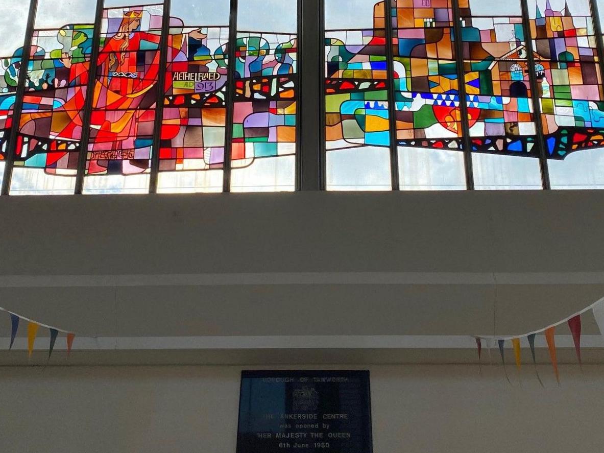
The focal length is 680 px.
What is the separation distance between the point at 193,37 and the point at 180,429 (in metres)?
3.15

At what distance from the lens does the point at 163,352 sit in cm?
475

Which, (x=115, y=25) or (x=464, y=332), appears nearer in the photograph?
(x=464, y=332)

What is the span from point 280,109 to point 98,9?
74.1 inches

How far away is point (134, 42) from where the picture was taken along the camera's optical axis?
5735 mm

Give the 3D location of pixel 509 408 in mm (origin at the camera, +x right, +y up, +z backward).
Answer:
(1458, -1277, -4766)

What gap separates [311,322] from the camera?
467cm

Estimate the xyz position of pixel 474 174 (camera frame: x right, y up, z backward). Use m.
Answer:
(1.32, 0.39, -5.16)

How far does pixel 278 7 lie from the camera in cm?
579

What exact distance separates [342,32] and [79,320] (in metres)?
3.10

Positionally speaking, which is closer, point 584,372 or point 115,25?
point 584,372

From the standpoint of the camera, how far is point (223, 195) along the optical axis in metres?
4.86

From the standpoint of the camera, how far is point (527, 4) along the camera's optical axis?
5.68m

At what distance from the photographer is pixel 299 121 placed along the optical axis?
531cm

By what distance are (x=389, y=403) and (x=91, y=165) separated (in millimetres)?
2888

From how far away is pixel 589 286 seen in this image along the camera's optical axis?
14.8 ft

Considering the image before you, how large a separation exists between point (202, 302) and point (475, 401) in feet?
6.69

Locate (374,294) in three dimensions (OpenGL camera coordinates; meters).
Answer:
(0.49, -0.46, -4.61)

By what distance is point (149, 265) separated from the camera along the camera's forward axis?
4.72m

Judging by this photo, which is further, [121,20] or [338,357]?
[121,20]

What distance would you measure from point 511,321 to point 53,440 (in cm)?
326
